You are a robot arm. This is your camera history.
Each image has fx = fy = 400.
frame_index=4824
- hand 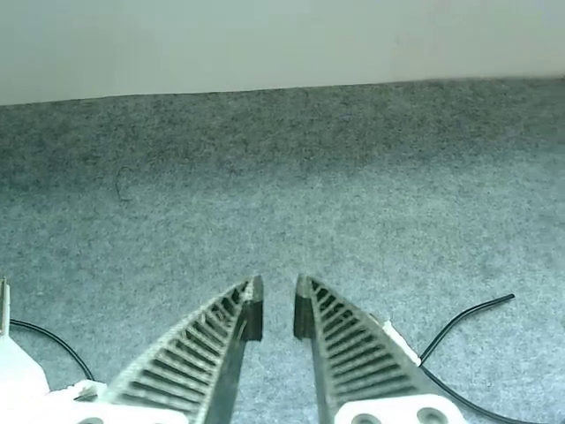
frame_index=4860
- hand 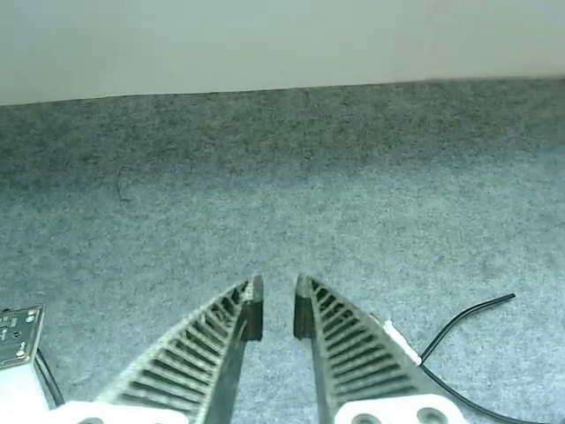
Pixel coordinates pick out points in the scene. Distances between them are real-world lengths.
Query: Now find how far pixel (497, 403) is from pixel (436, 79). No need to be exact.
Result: 0.32 metres.
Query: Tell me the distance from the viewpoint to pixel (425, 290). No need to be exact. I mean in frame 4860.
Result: 0.35 metres.
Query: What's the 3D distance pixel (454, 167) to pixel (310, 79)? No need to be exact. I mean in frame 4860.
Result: 0.17 metres.
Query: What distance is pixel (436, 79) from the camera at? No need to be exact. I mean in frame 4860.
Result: 0.44 metres.
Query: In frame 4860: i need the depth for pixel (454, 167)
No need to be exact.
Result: 0.40 metres.
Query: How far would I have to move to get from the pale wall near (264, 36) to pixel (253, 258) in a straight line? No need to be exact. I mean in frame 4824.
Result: 0.20 metres.
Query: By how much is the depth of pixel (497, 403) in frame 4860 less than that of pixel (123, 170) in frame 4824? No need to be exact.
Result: 0.05 metres.
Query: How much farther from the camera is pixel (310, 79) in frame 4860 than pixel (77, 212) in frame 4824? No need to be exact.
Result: 0.06 metres.
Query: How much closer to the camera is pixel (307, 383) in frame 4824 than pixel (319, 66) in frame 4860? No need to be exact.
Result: 0.09 metres.
